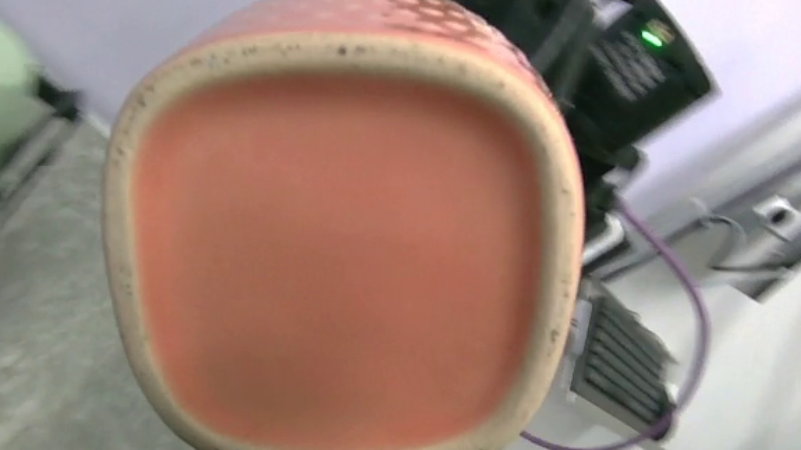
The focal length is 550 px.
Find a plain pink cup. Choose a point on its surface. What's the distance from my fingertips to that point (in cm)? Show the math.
Where the fingertips would meet: pixel (362, 368), depth ≈ 14.9 cm
Plain pink cup: pixel (344, 198), depth ≈ 6.6 cm
Forward = object depth − fingertip depth = 6.6 − 14.9 = -8.3 cm
Right of the fingertips ≈ 0.1 cm
Down from the fingertips ≈ -3.0 cm
Total distance = √(forward² + right² + down²) = √((-8.3)² + 0.1² + (-3.0)²) = 8.8 cm
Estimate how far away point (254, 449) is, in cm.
7.4
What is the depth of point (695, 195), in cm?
79.6
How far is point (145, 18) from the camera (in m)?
0.700
